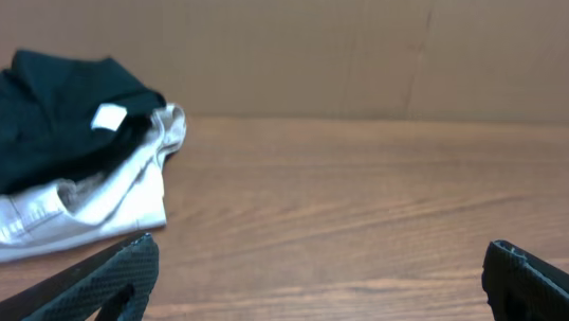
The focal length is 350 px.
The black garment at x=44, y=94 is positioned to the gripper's left.
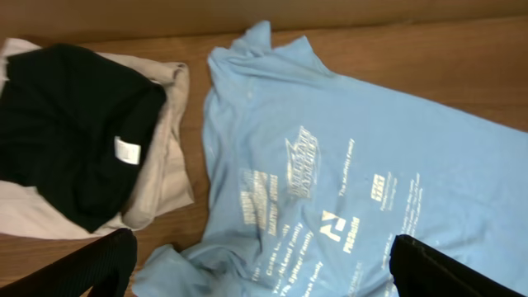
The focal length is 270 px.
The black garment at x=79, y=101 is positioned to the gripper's left.
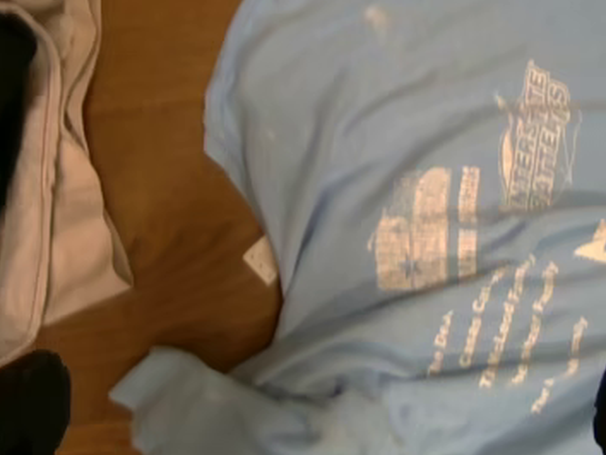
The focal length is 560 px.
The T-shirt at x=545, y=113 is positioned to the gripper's right.
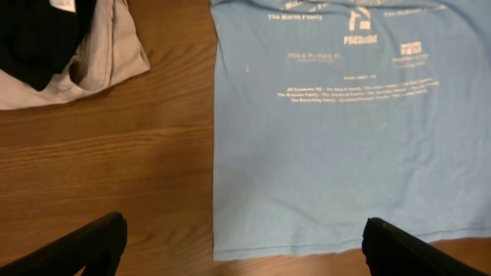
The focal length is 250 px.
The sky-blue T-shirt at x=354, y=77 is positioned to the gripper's right.
